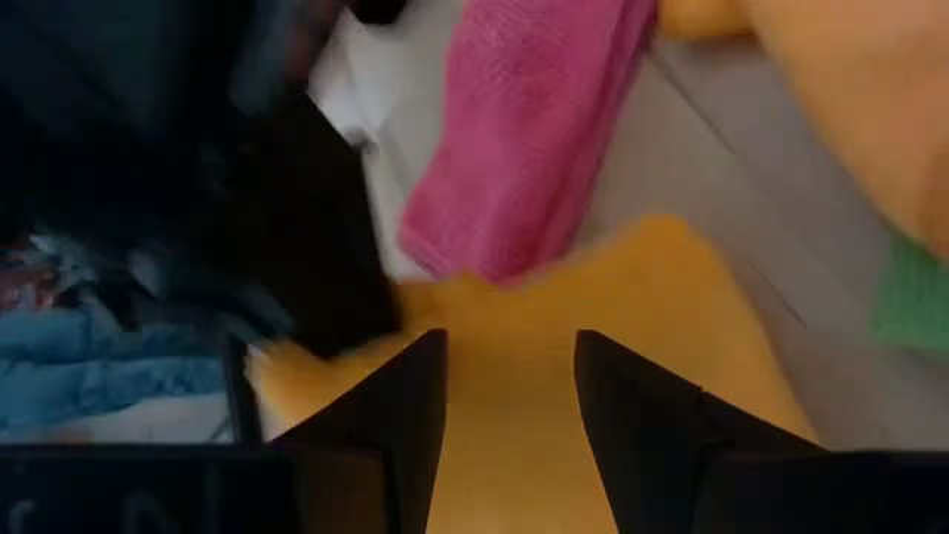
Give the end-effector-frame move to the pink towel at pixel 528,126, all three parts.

8 millimetres right; 45 millimetres up; 91 millimetres forward

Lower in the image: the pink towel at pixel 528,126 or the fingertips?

the fingertips

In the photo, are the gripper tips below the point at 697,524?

no

